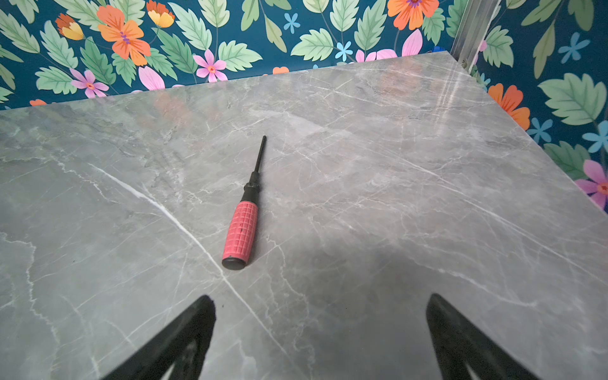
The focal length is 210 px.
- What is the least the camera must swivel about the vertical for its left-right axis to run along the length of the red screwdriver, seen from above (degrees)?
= 88
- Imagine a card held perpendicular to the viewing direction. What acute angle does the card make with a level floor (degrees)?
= 38
